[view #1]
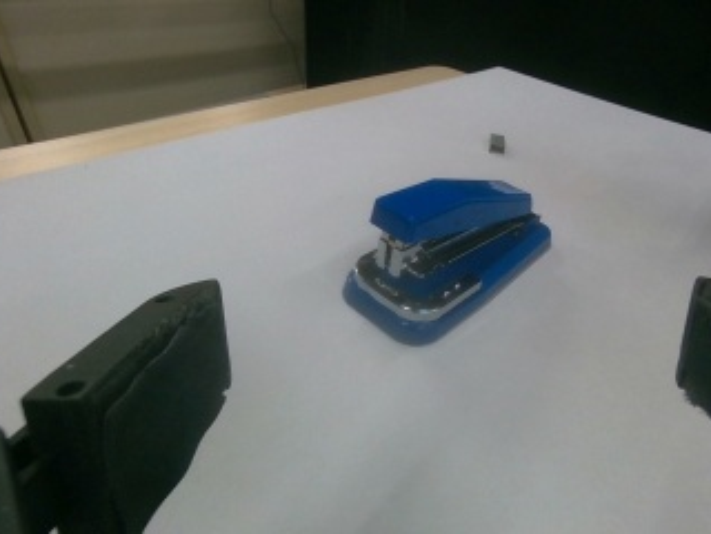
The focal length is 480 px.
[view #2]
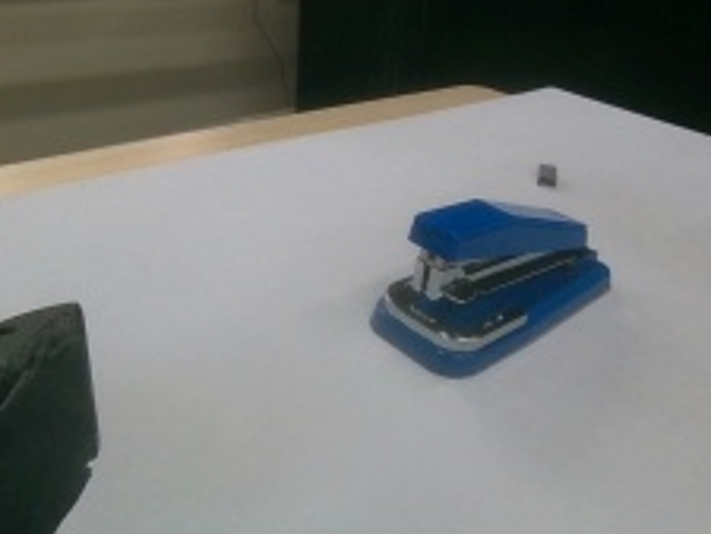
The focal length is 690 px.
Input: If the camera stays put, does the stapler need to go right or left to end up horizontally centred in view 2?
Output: left
